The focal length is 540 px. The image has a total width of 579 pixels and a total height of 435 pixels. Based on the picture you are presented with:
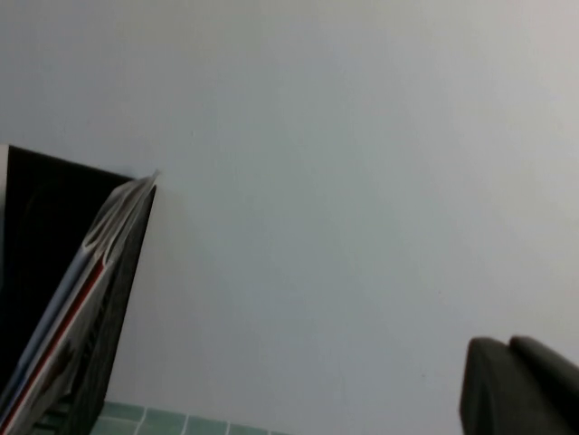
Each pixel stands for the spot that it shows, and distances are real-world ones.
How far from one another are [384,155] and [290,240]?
0.408 feet

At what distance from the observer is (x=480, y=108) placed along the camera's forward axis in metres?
0.517

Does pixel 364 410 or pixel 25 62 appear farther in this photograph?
pixel 364 410

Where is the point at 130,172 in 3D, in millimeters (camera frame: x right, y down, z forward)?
(-145, -49, 525)

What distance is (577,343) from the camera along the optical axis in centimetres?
59.3

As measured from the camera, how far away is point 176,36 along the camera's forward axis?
1.618 feet

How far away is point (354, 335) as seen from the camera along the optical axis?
58.2 cm

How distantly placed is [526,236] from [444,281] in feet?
0.303

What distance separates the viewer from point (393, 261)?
1.830 ft

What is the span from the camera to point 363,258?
1.825 feet

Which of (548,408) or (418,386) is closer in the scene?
(548,408)

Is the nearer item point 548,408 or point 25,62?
point 548,408

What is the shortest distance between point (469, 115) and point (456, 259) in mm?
144

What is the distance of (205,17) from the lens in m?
0.490

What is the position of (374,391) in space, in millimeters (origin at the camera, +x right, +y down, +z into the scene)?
(102, 183, 603)

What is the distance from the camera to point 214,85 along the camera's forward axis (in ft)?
1.660

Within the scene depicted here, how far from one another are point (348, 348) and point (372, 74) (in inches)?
11.15

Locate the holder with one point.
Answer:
[54,208]
